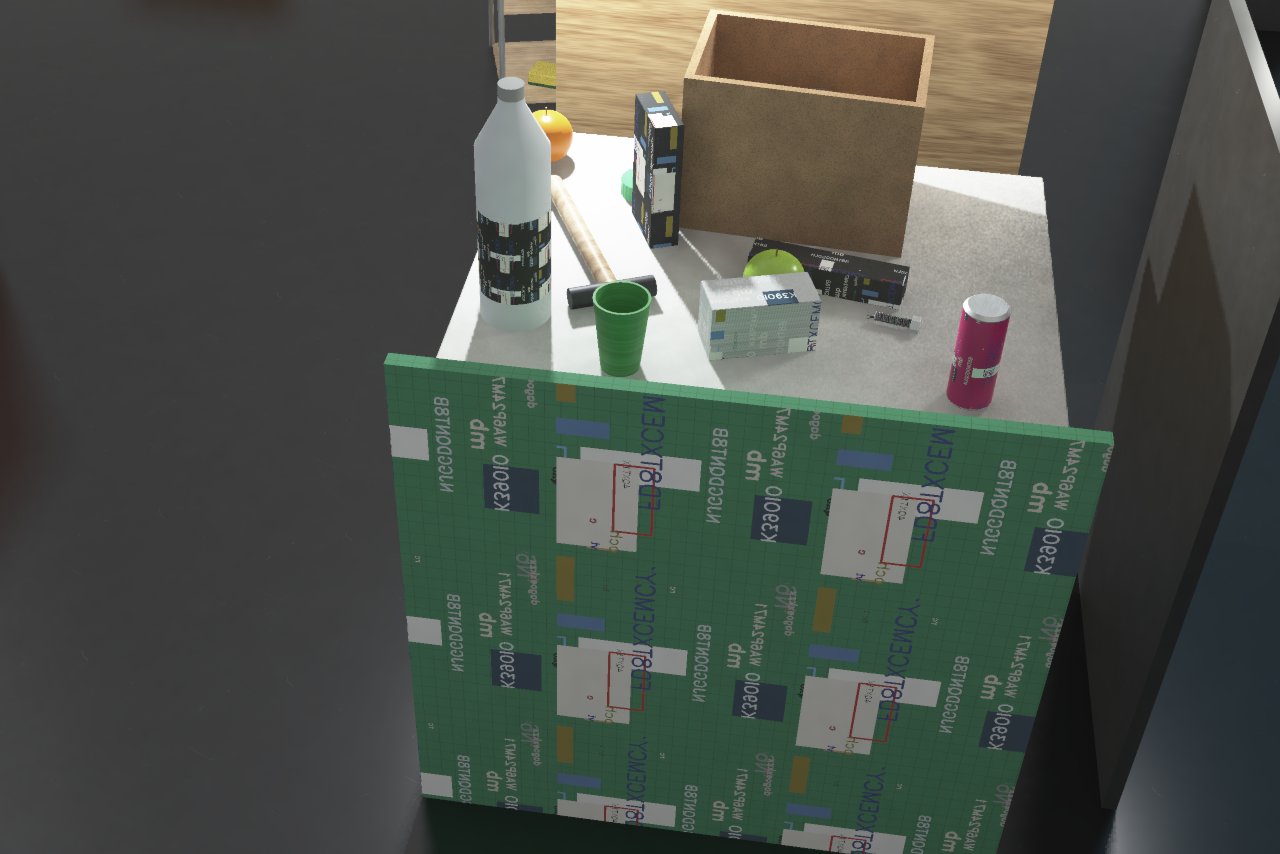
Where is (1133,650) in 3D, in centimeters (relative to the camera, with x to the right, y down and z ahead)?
(65.1, 29.5, 212.4)

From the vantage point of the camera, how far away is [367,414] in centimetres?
280.4

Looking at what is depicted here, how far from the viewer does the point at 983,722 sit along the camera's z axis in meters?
1.938

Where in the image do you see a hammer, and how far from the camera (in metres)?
(587, 250), 2.057 metres

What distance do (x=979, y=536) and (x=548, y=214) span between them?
0.617 metres

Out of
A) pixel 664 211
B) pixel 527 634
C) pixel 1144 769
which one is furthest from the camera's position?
pixel 1144 769

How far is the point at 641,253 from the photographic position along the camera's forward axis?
2.098 meters

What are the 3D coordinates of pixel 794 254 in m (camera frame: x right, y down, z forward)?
(0.196, -0.218, 2.038)

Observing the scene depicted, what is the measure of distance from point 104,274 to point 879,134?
1727 millimetres

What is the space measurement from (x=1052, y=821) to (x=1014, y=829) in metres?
0.056

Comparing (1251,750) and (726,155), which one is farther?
(1251,750)

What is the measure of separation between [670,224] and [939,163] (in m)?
0.727

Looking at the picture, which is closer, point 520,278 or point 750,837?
point 520,278

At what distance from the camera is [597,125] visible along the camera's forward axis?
2.677 m

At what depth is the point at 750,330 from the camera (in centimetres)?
190.8

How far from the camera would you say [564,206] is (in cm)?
213.5

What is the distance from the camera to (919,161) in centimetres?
263.8

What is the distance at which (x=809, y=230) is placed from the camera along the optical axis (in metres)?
2.110
